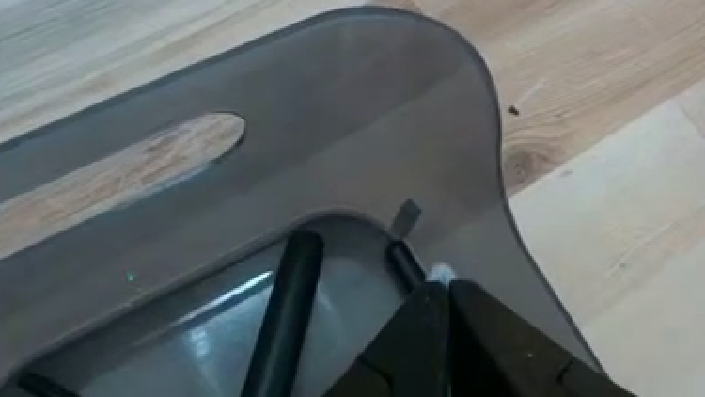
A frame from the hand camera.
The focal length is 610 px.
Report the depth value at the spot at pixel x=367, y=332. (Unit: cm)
Depth: 17.2 cm.

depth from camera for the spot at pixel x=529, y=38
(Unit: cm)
The depth is 20.7 cm.

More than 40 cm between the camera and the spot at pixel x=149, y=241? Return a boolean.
False

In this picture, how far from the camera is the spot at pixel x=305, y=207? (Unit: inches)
Its depth is about 7.2 in.

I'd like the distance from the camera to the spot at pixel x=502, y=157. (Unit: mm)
About 192 mm from the camera.

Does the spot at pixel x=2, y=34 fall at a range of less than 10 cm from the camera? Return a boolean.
False

